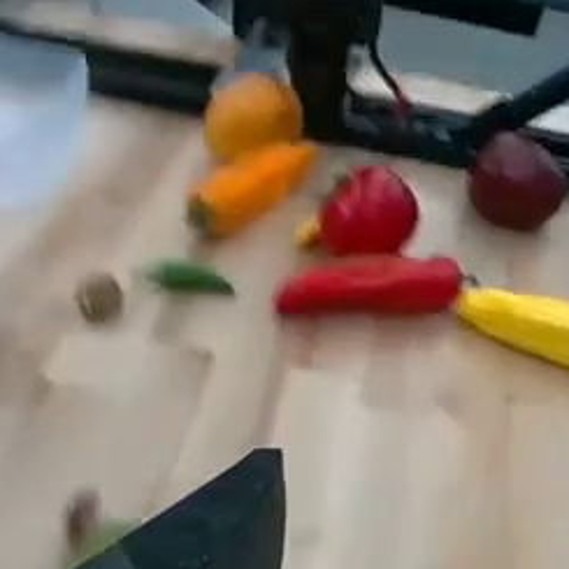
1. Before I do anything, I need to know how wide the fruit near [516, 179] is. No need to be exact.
71 millimeters
